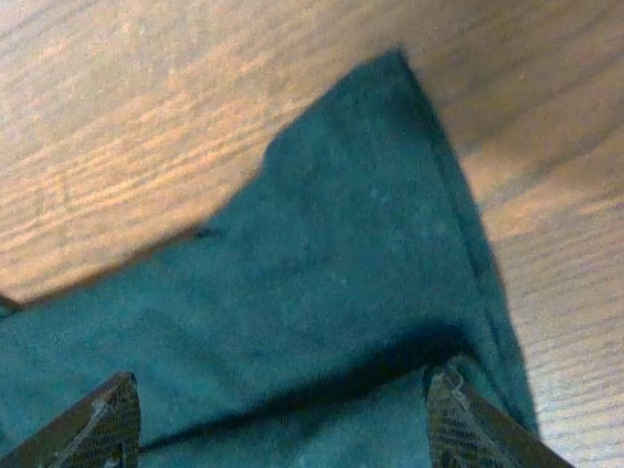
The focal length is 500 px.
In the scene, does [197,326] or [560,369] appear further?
[197,326]

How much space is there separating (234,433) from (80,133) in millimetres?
186

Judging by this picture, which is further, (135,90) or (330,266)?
(135,90)

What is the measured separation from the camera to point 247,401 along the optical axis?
238mm

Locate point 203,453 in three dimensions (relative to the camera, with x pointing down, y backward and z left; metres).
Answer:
(0.106, -0.237, 0.053)

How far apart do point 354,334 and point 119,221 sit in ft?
0.463

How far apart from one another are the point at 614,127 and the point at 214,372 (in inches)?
7.99

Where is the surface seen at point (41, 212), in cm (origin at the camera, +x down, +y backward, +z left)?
(-1.3, -28.4, 16.1)

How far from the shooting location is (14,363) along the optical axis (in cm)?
28.7

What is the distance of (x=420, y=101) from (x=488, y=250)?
0.069 m

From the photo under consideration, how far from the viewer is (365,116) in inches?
8.73

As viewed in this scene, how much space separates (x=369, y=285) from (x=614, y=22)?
140 mm

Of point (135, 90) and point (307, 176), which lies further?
point (135, 90)

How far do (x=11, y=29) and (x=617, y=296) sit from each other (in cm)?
35.4

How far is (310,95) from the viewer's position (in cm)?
23.2

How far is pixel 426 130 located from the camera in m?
0.214

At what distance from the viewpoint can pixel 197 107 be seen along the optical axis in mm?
251

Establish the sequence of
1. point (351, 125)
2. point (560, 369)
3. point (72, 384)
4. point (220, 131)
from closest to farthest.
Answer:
point (560, 369), point (351, 125), point (220, 131), point (72, 384)

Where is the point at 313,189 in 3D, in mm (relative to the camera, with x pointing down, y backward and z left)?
(-20, -229, 0)

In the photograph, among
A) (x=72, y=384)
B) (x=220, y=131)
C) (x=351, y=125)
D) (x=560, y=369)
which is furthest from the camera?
(x=72, y=384)

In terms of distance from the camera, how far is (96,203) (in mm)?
271

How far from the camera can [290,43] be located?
23.6cm

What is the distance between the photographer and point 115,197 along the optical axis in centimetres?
26.7
